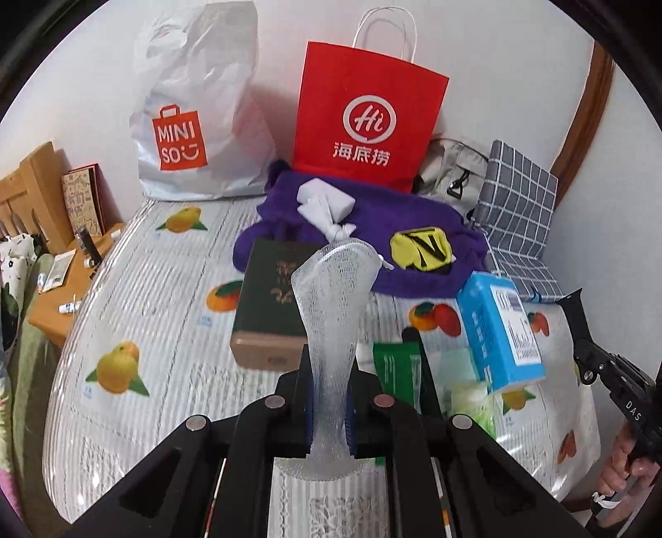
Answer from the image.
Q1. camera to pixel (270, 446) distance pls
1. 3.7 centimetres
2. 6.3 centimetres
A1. 2.

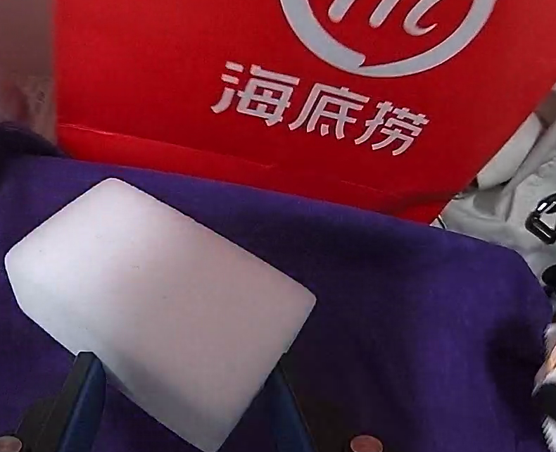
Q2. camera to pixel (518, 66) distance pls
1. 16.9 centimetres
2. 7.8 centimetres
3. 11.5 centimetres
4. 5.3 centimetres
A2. 1.

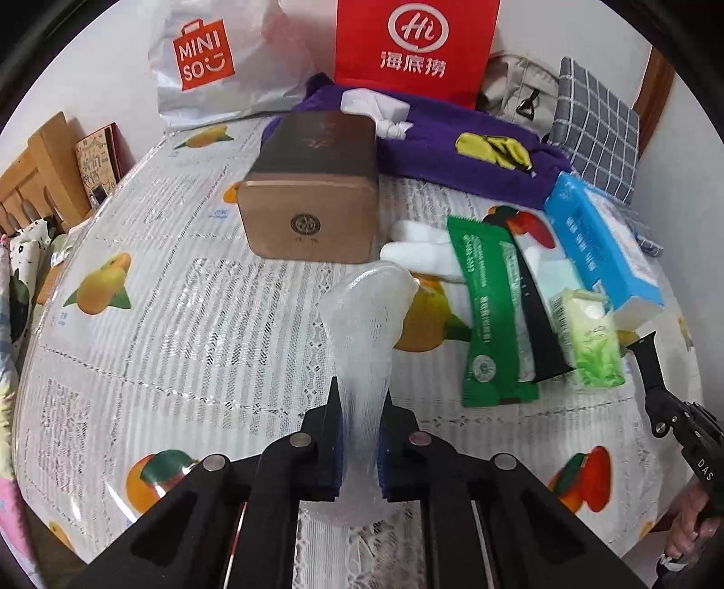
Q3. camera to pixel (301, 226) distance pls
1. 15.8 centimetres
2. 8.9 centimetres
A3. 1.

